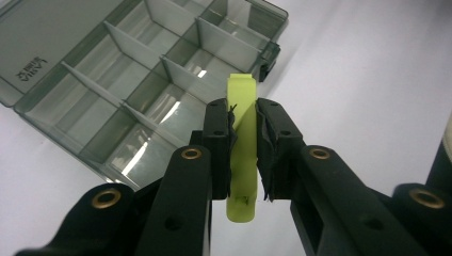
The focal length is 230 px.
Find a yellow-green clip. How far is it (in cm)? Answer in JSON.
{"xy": [242, 144], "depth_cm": 9.4}
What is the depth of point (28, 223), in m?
0.181
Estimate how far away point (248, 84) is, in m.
0.094
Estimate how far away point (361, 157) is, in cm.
20.8
